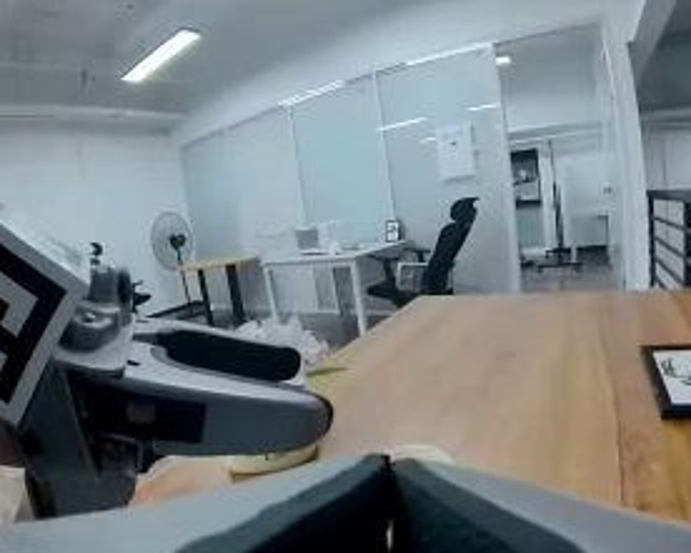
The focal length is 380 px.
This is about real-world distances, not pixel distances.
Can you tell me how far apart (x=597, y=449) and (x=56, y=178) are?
5378 mm

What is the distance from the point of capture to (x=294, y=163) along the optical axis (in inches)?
156.19

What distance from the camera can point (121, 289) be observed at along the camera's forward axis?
188mm

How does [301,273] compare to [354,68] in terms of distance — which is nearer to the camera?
[354,68]

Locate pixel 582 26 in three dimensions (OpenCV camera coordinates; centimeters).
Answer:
(177.7, -194.2, 226.2)

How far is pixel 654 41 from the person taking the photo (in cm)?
198.7

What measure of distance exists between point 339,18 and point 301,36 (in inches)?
18.88

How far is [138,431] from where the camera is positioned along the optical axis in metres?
0.15

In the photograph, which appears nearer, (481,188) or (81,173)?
(481,188)

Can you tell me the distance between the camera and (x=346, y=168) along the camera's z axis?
11.931 feet

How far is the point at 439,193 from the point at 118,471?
10.773ft

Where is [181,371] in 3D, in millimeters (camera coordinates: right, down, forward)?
(-73, 42, 161)

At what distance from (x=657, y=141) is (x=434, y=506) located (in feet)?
19.07

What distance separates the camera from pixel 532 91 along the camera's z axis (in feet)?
11.75

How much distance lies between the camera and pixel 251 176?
434.0cm

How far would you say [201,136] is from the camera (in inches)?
184.12

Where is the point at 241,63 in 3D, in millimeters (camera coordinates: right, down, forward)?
(-1258, -2489, 4088)

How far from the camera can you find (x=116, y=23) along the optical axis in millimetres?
3531

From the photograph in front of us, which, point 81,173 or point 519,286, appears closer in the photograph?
point 519,286

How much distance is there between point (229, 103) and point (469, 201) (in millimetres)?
3354

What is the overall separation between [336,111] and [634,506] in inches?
149.75

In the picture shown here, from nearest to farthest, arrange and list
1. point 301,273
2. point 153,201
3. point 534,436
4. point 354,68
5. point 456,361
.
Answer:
point 534,436
point 456,361
point 354,68
point 301,273
point 153,201

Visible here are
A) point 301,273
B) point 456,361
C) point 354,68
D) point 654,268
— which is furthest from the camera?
point 301,273
